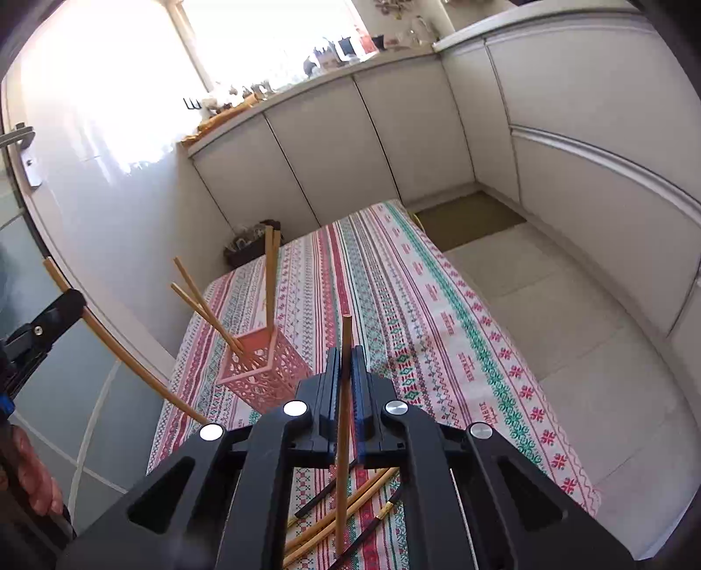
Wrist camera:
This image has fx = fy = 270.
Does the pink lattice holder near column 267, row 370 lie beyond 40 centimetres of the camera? no
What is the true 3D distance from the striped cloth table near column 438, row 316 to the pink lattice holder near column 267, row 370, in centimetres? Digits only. 22.6
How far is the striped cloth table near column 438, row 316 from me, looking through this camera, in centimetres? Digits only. 34.5
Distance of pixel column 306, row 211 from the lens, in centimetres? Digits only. 120.4
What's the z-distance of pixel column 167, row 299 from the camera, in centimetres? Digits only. 69.1
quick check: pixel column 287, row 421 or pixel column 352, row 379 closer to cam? pixel column 287, row 421
